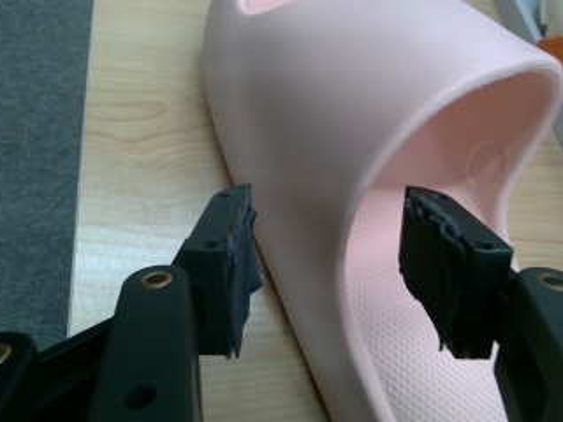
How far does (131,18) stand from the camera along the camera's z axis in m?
0.17

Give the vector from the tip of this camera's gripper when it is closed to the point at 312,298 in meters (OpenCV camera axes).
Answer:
(-0.002, 0.026, 0.013)

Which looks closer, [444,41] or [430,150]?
[444,41]

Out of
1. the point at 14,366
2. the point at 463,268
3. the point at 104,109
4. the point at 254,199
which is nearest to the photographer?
the point at 14,366

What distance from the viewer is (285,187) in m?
0.11

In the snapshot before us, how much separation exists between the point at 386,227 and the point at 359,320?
0.137 feet

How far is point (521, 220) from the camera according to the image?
0.649ft

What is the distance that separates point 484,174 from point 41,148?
0.86 metres

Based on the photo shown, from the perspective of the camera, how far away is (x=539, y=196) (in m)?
0.21

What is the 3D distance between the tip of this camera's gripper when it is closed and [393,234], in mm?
63

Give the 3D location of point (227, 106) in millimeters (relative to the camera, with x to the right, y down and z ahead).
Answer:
(-20, -39, 143)

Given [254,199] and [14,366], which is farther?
[254,199]

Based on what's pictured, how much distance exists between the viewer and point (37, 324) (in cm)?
66.8

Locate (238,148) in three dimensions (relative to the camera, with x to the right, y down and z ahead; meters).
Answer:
(-0.016, -0.023, 0.141)

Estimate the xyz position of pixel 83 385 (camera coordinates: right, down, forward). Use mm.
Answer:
(-33, 29, 64)

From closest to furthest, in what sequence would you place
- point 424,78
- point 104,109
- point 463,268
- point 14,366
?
point 14,366 → point 463,268 → point 424,78 → point 104,109

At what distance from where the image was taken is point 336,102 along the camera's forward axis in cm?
11.0

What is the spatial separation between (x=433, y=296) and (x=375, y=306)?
64mm

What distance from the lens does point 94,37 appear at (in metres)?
0.16

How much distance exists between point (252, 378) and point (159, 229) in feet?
0.20

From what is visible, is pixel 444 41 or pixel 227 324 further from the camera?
pixel 444 41

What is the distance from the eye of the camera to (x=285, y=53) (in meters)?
0.12

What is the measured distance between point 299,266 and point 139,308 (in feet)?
0.23

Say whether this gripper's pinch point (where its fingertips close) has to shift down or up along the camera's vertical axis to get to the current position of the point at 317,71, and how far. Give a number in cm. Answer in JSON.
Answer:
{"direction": "up", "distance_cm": 4.5}

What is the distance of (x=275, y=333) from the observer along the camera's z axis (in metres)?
0.14

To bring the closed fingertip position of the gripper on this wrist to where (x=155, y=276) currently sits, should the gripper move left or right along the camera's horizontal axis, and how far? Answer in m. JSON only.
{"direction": "left", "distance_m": 0.036}

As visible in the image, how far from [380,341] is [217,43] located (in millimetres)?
129
